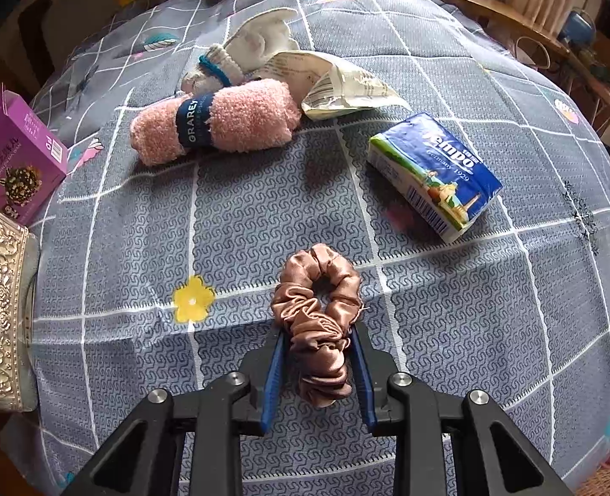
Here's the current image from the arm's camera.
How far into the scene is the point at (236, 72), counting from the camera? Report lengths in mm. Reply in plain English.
Estimated at 177mm.

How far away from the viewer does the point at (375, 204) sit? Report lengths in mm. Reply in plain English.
About 150mm from the camera.

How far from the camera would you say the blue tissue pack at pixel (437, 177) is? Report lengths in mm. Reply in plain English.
125mm or so.

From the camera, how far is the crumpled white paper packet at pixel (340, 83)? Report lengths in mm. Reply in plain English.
About 142mm.

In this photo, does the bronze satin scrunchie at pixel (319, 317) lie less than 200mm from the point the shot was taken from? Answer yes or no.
Yes.

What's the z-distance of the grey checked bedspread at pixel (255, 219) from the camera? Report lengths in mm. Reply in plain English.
It's 153mm away.

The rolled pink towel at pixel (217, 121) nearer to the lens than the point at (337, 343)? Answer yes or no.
No.

